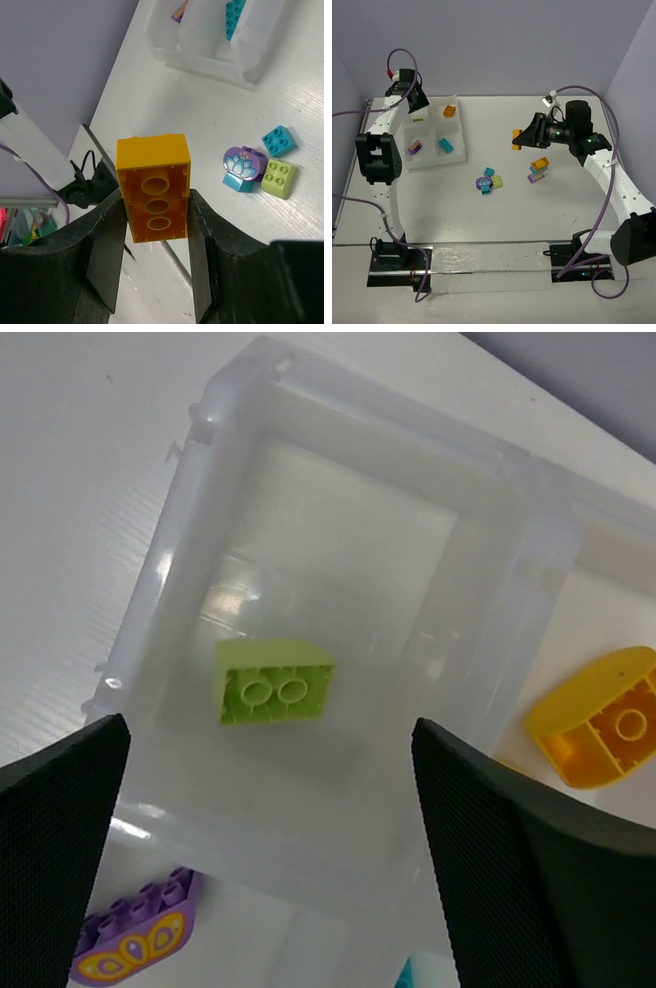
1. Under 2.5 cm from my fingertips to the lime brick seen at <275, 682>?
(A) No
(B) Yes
(A) No
